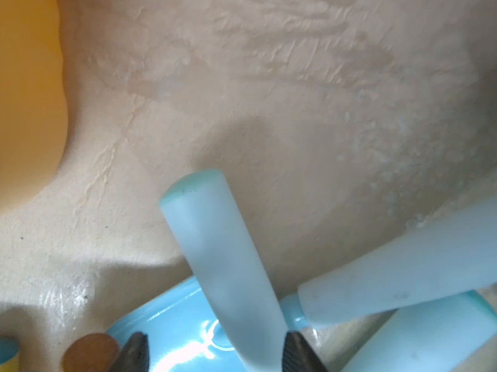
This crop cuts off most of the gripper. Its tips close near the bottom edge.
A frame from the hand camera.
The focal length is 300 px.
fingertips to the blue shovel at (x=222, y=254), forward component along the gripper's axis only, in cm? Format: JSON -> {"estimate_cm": 2.2}
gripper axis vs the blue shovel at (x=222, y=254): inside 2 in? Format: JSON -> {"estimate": true}
